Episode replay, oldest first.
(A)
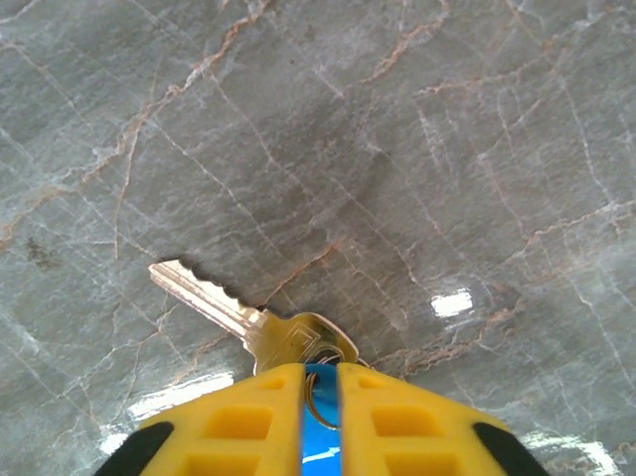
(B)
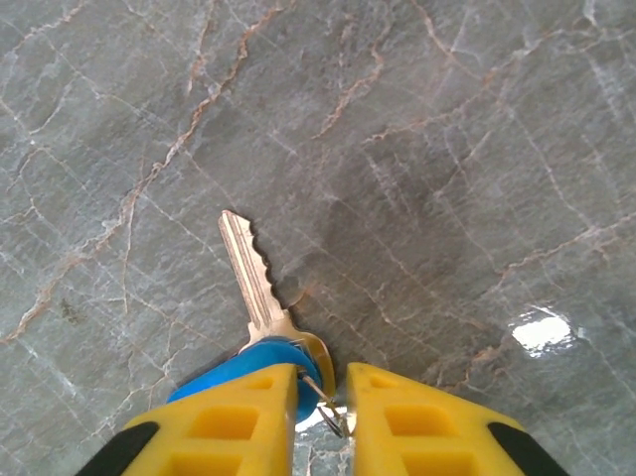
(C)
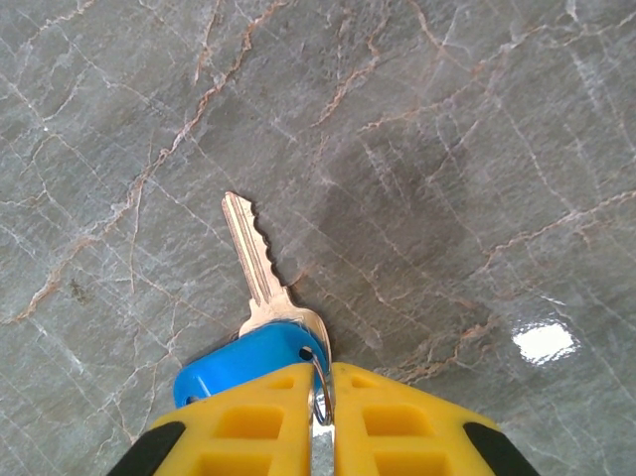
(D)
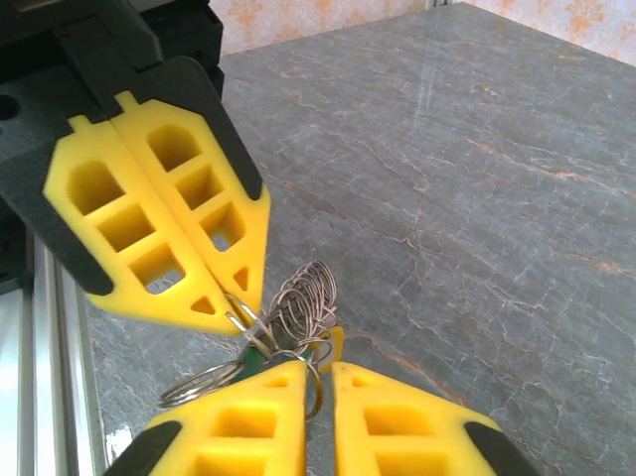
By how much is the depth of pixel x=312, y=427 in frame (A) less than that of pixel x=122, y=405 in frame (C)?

2.3 cm

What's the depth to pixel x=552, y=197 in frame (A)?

About 8.8 cm

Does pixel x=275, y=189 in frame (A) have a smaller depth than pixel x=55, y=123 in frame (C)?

Yep

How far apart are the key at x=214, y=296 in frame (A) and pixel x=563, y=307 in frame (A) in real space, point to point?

About 8.5 cm

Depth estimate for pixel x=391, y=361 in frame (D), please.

About 24.7 cm

